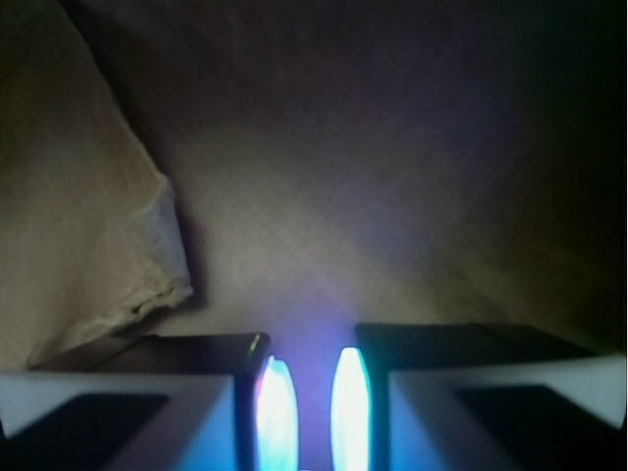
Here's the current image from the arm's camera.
estimated depth of pixel (401,221):
0.063 metres.
3D distance between pixel (497,230) and pixel (152,45):
0.084 metres.
range pixel (26,226) to pixel (84,216):
0.015 metres.
